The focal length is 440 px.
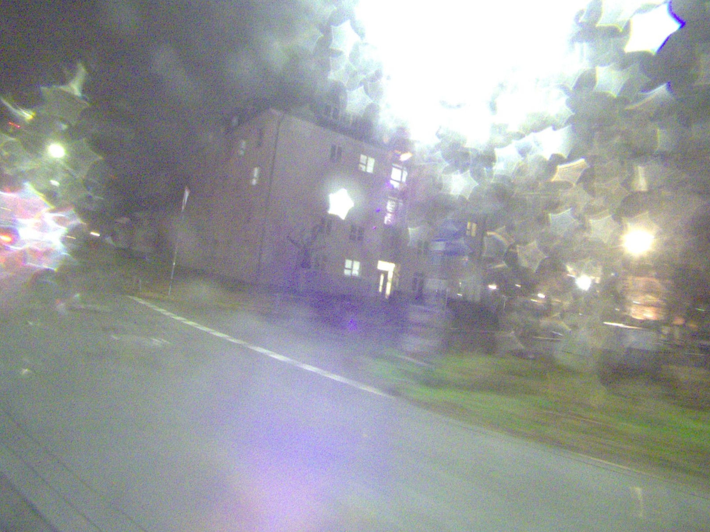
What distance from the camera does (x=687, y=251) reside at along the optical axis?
2302 inches

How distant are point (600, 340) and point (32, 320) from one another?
10182 mm

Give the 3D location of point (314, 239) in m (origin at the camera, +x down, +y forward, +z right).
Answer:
(-1.71, 29.34, -2.69)

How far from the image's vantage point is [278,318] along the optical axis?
13.7 metres

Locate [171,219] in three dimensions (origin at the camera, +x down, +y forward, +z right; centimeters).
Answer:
(-664, 6515, -2727)

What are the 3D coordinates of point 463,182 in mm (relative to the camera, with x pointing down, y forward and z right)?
(-1241, 6823, 1688)

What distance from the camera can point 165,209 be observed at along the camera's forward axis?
64.5 meters

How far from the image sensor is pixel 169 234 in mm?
64926

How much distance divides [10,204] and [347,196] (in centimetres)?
2408

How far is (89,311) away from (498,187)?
8600 mm

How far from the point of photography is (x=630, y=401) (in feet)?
24.3

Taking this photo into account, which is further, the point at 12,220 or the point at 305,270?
the point at 12,220

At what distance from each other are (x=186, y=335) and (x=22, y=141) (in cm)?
3528

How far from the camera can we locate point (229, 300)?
1651 cm

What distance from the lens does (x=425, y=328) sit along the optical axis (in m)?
6.84

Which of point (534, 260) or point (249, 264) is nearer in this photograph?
point (249, 264)

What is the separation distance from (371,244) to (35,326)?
29.2m

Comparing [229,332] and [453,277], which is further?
[453,277]

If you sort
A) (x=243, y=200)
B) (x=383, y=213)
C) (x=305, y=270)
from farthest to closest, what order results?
(x=383, y=213) → (x=243, y=200) → (x=305, y=270)

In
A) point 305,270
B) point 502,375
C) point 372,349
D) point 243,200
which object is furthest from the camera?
point 243,200

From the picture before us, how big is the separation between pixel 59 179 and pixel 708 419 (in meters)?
38.9

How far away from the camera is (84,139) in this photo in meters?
36.0

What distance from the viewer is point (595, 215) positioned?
29.4ft
